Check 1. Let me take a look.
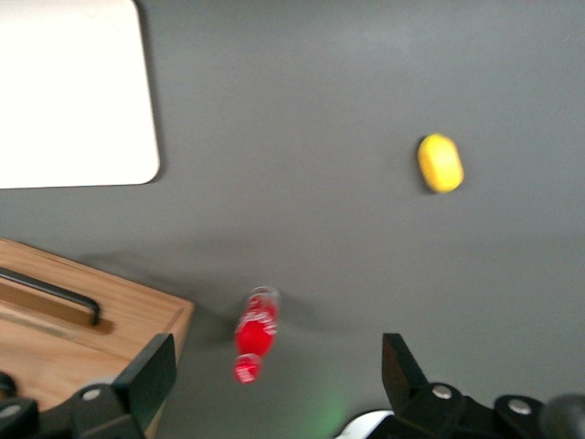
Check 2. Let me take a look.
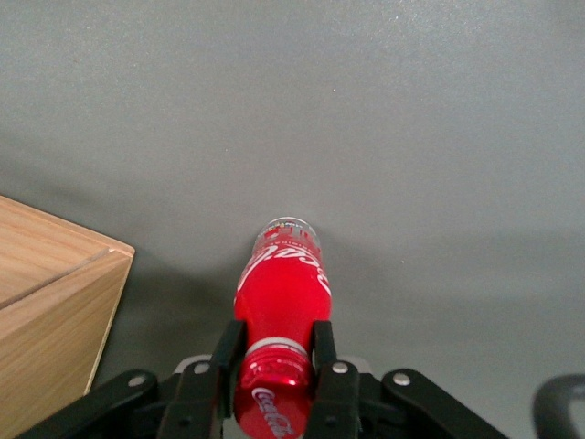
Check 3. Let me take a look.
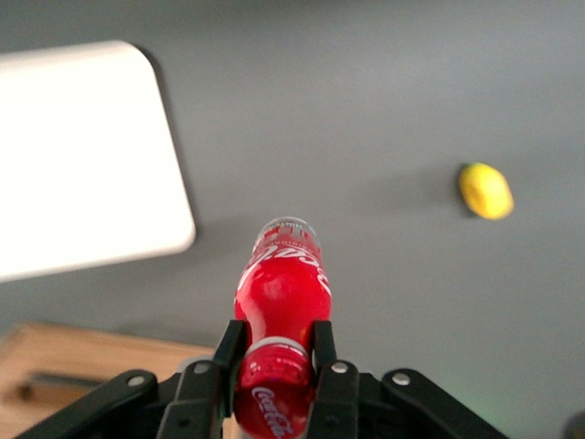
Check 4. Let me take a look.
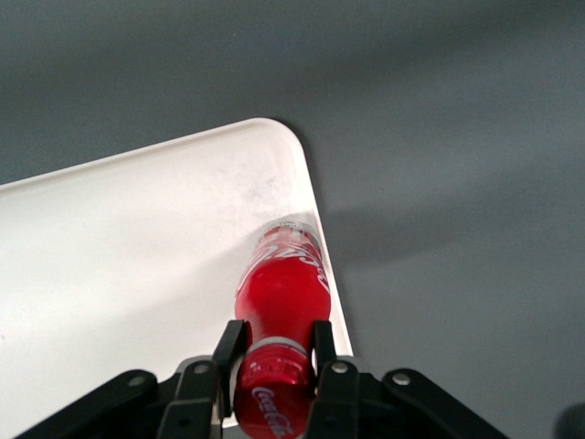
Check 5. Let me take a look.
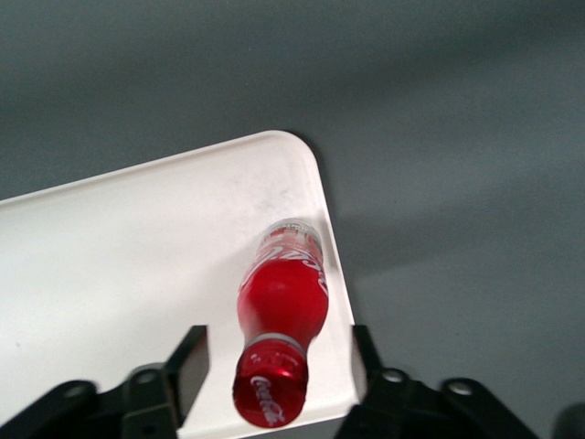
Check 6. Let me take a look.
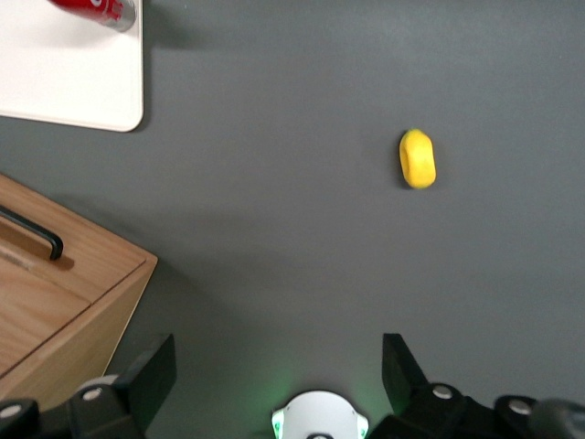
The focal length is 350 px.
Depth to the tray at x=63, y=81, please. 52.5 centimeters, roughly.
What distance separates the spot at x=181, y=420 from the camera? Approximately 72.0 centimeters.
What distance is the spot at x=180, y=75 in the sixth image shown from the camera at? That's 51.5 centimeters.
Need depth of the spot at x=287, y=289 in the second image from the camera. Close to 16.8 centimeters.
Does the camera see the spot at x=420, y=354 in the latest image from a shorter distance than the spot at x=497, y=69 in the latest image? Nope
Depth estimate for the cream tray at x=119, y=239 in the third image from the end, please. Depth: 29.4 centimeters.
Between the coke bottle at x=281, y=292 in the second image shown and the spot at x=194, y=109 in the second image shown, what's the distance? Somewhere around 16.8 centimeters.
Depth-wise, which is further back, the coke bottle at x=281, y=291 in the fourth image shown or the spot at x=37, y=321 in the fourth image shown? That would be the spot at x=37, y=321 in the fourth image shown.
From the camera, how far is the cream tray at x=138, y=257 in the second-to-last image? Close to 30.0 centimeters.
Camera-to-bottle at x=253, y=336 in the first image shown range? I'd say 47.3 centimeters.
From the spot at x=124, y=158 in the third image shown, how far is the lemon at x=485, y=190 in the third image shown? Somewhere around 48.0 centimeters.
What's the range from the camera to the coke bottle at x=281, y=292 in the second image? About 16.6 centimeters.
